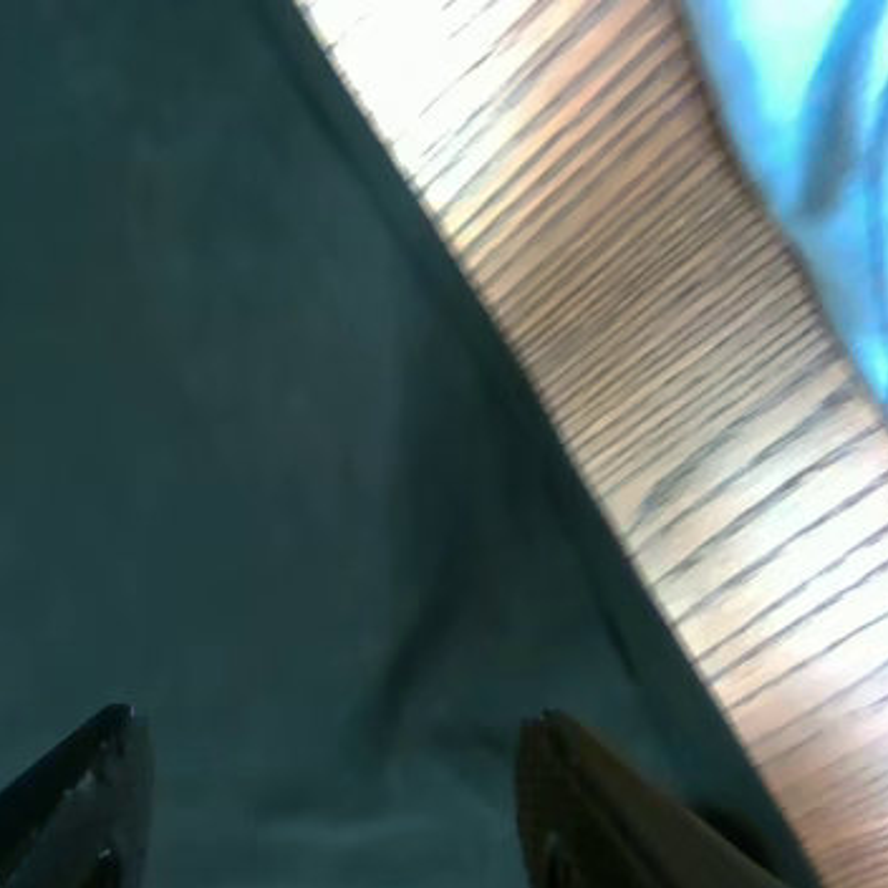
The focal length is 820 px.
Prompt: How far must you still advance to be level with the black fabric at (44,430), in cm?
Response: ~13.0 centimeters

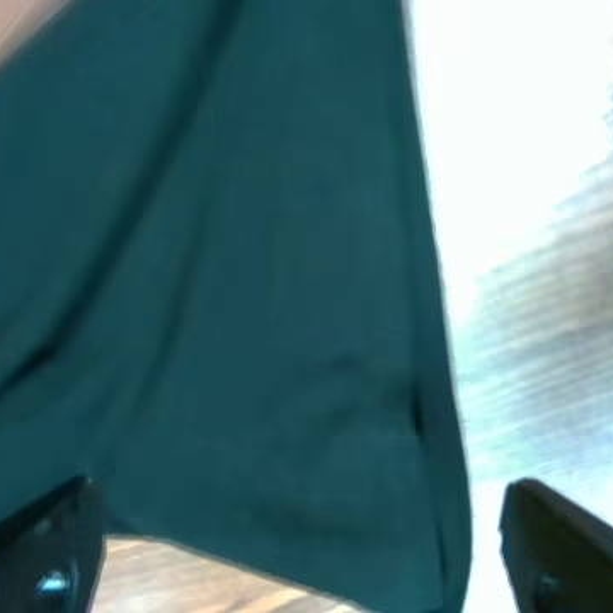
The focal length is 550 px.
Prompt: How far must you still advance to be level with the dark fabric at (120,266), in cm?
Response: ~23.8 centimeters

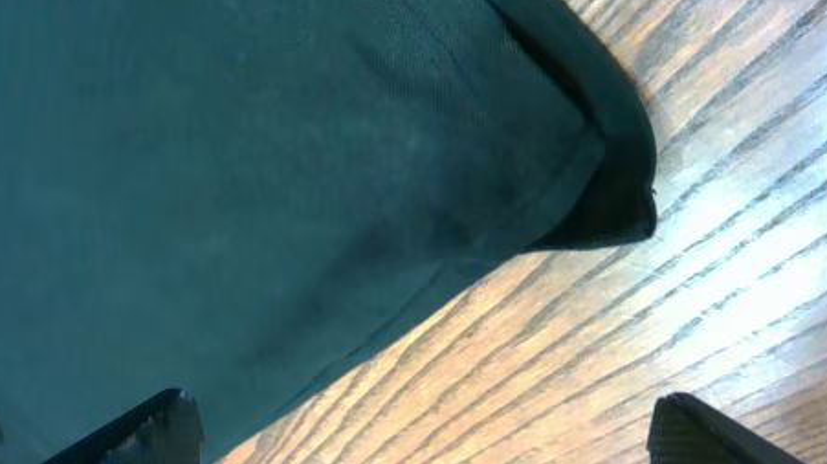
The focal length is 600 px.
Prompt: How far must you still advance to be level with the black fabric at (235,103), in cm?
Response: ~10.8 centimeters

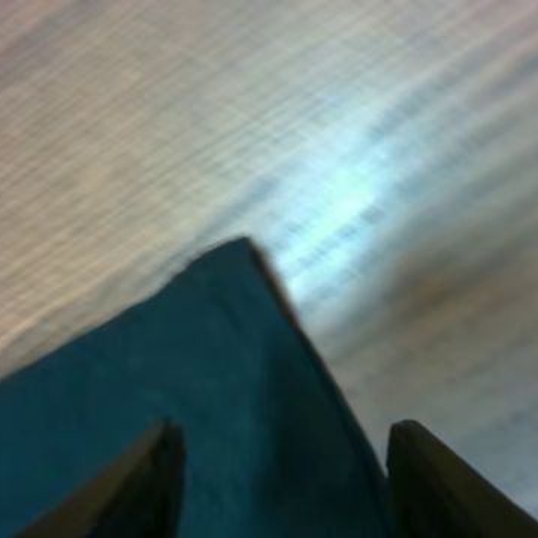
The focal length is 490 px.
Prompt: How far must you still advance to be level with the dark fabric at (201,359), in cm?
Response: ~6.1 centimeters

